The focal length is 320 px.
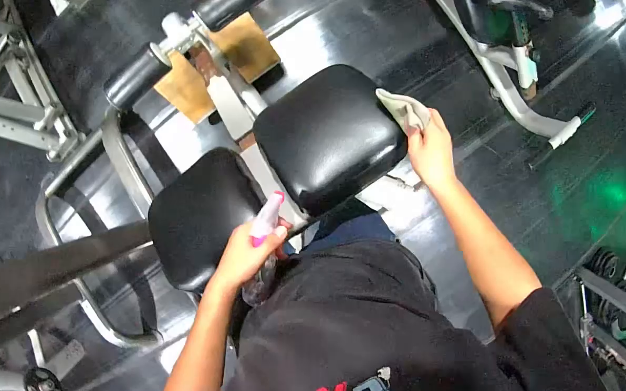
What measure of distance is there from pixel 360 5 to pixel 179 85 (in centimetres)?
82.9

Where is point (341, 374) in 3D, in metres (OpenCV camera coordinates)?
(0.025, 0.141, 0.227)

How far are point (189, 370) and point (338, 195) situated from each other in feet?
1.157

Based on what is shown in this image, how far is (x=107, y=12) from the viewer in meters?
1.230

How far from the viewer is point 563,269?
130.0 centimetres

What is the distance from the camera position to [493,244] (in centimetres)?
35.9

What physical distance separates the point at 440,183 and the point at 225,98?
1.822 feet

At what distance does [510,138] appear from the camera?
1229 millimetres

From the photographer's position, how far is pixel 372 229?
61.6cm

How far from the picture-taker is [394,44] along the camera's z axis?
1.247 meters

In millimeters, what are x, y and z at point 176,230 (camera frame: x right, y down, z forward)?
(-270, 68, 595)

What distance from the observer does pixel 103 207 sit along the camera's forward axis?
130.5 centimetres

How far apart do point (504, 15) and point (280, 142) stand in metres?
1.010

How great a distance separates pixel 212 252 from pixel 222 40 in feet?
2.496

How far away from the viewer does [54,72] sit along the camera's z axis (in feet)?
3.937

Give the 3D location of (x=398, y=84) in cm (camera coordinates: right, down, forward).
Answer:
(36.7, -47.7, 129.3)

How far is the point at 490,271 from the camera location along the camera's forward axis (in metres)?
0.355
